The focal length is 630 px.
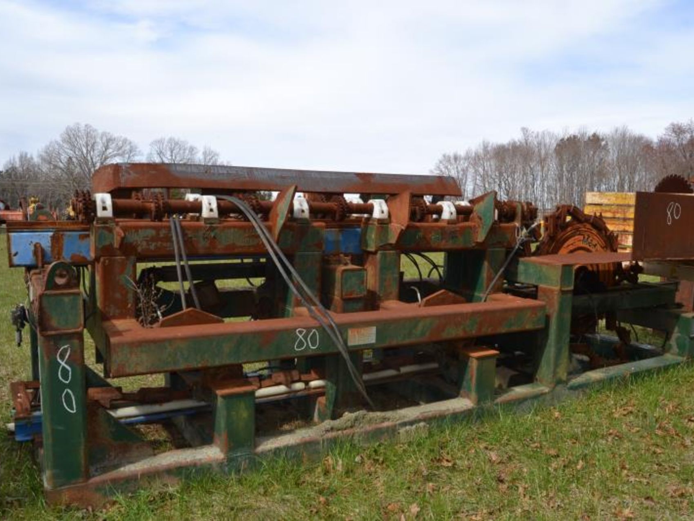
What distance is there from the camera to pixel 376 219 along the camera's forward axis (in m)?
4.07

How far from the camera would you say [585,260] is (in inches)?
179

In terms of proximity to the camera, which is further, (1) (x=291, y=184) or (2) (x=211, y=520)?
(1) (x=291, y=184)

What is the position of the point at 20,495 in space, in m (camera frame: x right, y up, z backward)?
(-1.60, -1.15, -3.11)

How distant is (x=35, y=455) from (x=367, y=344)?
1932mm

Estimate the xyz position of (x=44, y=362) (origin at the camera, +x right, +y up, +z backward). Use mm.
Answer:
(-1346, -454, -2821)

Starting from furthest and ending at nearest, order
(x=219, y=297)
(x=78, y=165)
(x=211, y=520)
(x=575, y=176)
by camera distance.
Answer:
(x=78, y=165) > (x=575, y=176) > (x=219, y=297) > (x=211, y=520)

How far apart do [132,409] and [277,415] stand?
3.45 feet

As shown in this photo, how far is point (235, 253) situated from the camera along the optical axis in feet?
11.8

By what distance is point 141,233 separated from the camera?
131 inches

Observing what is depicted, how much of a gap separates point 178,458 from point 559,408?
264 cm

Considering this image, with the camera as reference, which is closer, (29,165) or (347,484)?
(347,484)

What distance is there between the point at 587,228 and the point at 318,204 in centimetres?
264

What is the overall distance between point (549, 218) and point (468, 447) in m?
2.11

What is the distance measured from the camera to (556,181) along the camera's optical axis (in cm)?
4397

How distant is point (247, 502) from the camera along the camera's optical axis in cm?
305

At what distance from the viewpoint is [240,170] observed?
13.8 ft

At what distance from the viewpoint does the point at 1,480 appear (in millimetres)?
3338

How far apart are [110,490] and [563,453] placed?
2.52m

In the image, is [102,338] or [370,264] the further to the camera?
[370,264]

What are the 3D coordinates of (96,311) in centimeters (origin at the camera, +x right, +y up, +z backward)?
(-134, -27, -340)

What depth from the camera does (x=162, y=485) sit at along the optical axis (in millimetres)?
3049

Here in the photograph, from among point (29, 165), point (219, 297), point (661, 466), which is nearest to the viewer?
point (661, 466)
